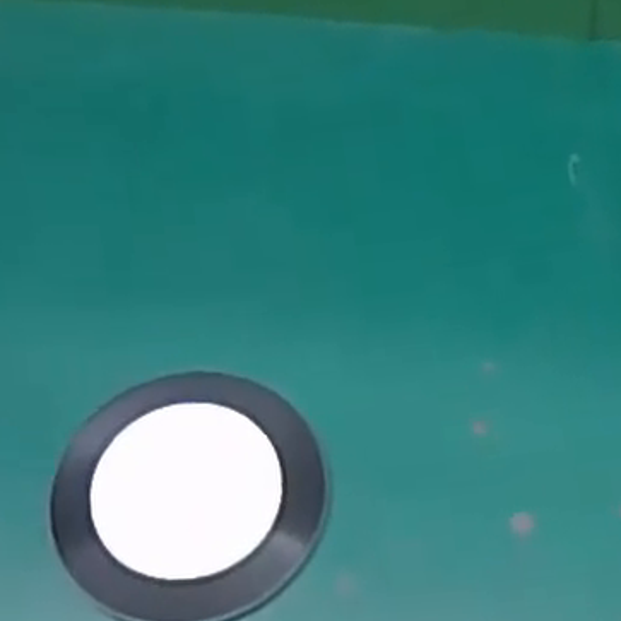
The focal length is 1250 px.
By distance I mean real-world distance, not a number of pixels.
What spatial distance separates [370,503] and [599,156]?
0.613 feet

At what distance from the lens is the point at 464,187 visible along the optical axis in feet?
1.81

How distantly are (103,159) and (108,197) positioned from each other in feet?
0.07

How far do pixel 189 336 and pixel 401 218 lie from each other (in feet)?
0.35

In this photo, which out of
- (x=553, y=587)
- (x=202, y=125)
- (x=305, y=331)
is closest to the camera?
(x=553, y=587)

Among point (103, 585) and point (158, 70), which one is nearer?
point (103, 585)

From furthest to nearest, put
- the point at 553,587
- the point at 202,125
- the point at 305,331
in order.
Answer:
the point at 202,125
the point at 305,331
the point at 553,587

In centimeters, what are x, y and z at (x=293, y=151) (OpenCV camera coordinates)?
(-0.8, -7.3, 58.0)

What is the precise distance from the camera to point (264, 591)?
0.45 m

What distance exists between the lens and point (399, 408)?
0.49m

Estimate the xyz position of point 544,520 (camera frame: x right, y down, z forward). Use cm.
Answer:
(8.6, 7.7, 44.8)

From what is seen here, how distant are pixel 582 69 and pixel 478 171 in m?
0.07

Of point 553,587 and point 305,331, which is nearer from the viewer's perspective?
point 553,587

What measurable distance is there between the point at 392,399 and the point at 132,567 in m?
0.12

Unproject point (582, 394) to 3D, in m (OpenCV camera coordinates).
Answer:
(0.105, 0.032, 0.475)

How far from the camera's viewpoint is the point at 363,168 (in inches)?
22.39

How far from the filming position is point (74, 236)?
56.1 cm

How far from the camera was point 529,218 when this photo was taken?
0.53 m

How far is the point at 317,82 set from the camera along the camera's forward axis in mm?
596

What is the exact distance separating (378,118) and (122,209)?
4.90 inches

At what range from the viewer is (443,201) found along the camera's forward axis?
21.69 inches

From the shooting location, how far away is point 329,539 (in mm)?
453
